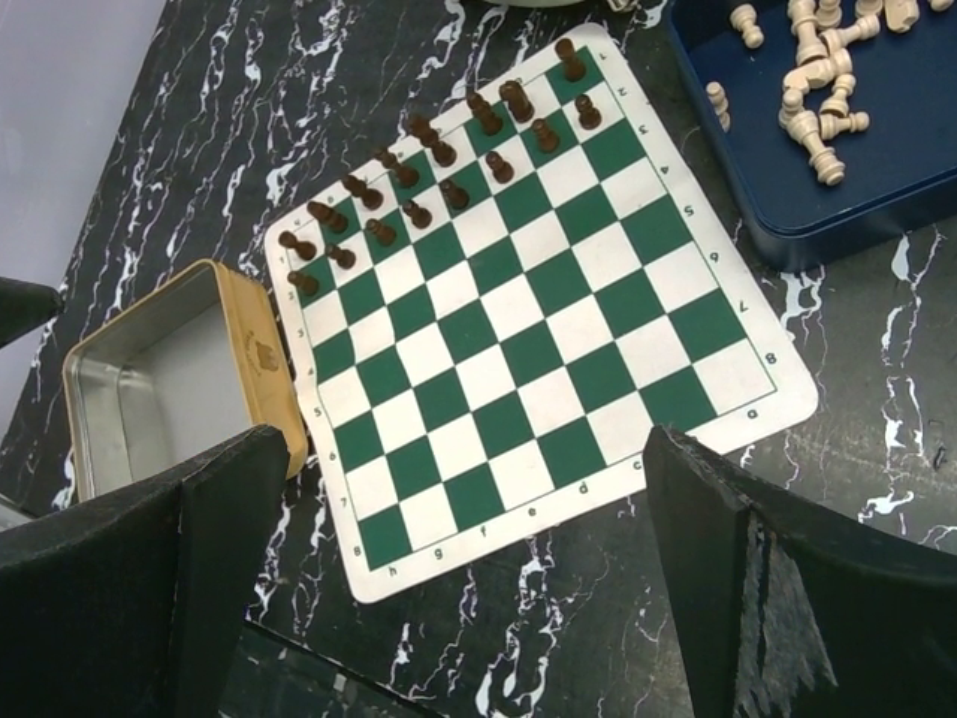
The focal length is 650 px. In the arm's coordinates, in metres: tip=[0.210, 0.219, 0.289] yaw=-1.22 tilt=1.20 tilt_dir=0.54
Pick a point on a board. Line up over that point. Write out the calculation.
Board: pixel (557, 322)
Going straight down, the gripper lands at: (671, 510)
Gap right in the image ≈ -0.065 m
Gap up in the image ≈ 0.128 m
Image right, in the arm's axes = (cos(yaw), sin(yaw)) = (cos(-1.22), sin(-1.22)) = (0.344, -0.939)
Image up, in the arm's axes = (-sin(yaw), cos(yaw)) = (0.939, 0.344)
Move = gap right · image right + gap up · image up = -0.065 · (0.344, -0.939) + 0.128 · (0.939, 0.344) = (0.098, 0.105) m
New position = tip + move = (0.210, 0.219) + (0.098, 0.105) = (0.308, 0.324) m
Length of the move = √(0.098² + 0.105²) = 0.144 m
Lined up already (within 0.02 m)? 0.144 ≥ 0.02, so no
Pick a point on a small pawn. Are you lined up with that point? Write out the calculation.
Small pawn: pixel (803, 126)
Going straight down, the gripper lands at: (671, 510)
Gap right in the image ≈ 0.102 m
Gap up in the image ≈ 0.224 m
Image right, in the arm's axes = (cos(yaw), sin(yaw)) = (cos(-1.22), sin(-1.22)) = (0.344, -0.939)
Image up, in the arm's axes = (-sin(yaw), cos(yaw)) = (0.939, 0.344)
Move = gap right · image right + gap up · image up = 0.102 · (0.344, -0.939) + 0.224 · (0.939, 0.344) = (0.245, -0.019) m
New position = tip + move = (0.210, 0.219) + (0.245, -0.019) = (0.455, 0.200) m
Length of the move = √(0.245² + (-0.019)²) = 0.246 m
Lined up (within 0.02 m)? 0.246 ≥ 0.02, so no
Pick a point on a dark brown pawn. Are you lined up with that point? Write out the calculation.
Dark brown pawn: pixel (305, 250)
Going straight down, the gripper lands at: (671, 510)
Gap right in the image ≈ -0.276 m
Gap up in the image ≈ 0.219 m
Image right, in the arm's axes = (cos(yaw), sin(yaw)) = (cos(-1.22), sin(-1.22)) = (0.344, -0.939)
Image up, in the arm's axes = (-sin(yaw), cos(yaw)) = (0.939, 0.344)
Move = gap right · image right + gap up · image up = -0.276 · (0.344, -0.939) + 0.219 · (0.939, 0.344) = (0.111, 0.335) m
New position = tip + move = (0.210, 0.219) + (0.111, 0.335) = (0.321, 0.554) m
Length of the move = √(0.111² + 0.335²) = 0.353 m
Lined up (within 0.02 m)? 0.353 ≥ 0.02, so no
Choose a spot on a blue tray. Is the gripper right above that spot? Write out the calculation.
Blue tray: pixel (914, 83)
Going straight down, the gripper lands at: (671, 510)
Gap right in the image ≈ 0.166 m
Gap up in the image ≈ 0.245 m
Image right, in the arm's axes = (cos(yaw), sin(yaw)) = (cos(-1.22), sin(-1.22)) = (0.344, -0.939)
Image up, in the arm's axes = (-sin(yaw), cos(yaw)) = (0.939, 0.344)
Move = gap right · image right + gap up · image up = 0.166 · (0.344, -0.939) + 0.245 · (0.939, 0.344) = (0.287, -0.072) m
New position = tip + move = (0.210, 0.219) + (0.287, -0.072) = (0.497, 0.147) m
Length of the move = √(0.287² + (-0.072)²) = 0.296 m
Lined up (within 0.02 m)? 0.296 ≥ 0.02, so no
